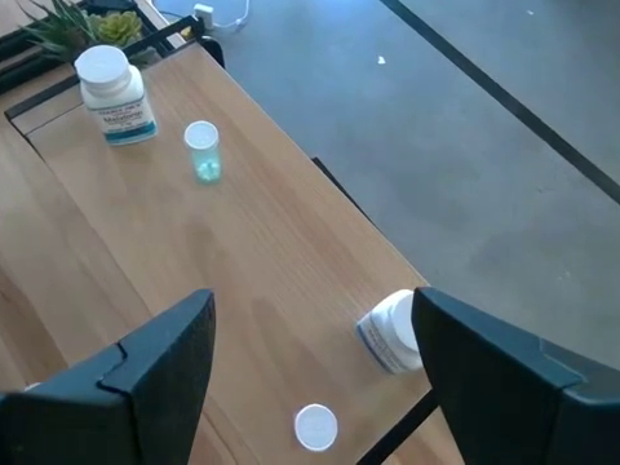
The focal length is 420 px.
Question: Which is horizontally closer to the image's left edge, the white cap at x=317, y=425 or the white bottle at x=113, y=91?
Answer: the white bottle

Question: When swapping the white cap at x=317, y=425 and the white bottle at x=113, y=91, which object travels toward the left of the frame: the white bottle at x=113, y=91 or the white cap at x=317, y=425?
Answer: the white cap

